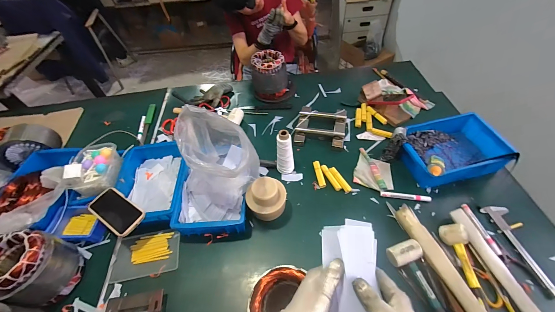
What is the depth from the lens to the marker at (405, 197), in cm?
73.4
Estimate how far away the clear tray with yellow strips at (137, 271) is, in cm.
68.5
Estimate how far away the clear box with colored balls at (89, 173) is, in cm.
76.9
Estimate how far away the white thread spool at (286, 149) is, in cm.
77.6
